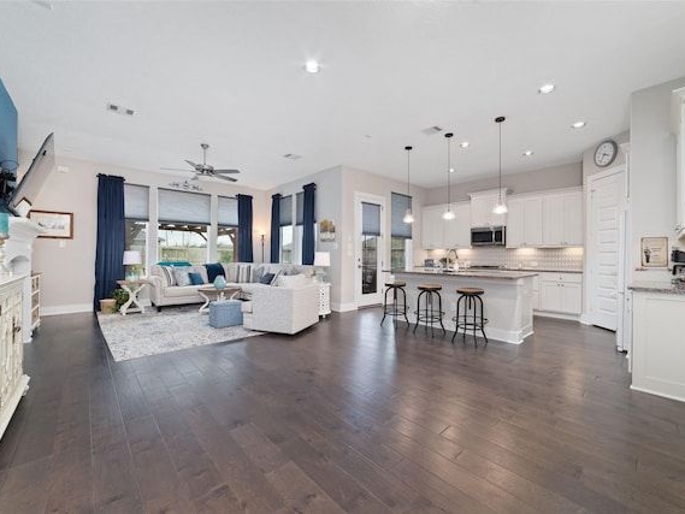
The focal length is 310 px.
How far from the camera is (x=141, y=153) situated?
20.0 ft

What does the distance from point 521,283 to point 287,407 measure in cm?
361

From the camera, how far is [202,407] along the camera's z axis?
246 centimetres

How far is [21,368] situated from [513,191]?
812cm

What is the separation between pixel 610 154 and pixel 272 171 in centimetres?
651

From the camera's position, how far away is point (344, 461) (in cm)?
180

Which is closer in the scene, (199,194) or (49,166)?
(49,166)

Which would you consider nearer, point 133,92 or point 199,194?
point 133,92

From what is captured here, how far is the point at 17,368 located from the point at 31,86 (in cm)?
333

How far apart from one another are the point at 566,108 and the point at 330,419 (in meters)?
4.68

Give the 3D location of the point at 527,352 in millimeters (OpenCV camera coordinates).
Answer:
(2356, 1207, 3799)

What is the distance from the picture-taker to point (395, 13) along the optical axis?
2446 millimetres

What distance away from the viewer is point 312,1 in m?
2.38

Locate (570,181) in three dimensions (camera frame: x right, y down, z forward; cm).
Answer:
(464, -154, 606)

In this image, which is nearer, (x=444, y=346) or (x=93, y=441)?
(x=93, y=441)

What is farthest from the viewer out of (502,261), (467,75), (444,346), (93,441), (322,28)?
(502,261)

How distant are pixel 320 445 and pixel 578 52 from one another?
13.3 feet

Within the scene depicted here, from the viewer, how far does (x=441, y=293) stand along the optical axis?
5.10 meters

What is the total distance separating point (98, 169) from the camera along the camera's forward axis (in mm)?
6778

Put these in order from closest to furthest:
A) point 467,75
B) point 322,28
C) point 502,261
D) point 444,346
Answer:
1. point 322,28
2. point 467,75
3. point 444,346
4. point 502,261

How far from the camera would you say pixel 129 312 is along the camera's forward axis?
6.25 meters

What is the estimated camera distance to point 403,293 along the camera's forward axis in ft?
18.0

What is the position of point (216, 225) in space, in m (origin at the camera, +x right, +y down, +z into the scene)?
(-3.40, -0.85, 8.39)
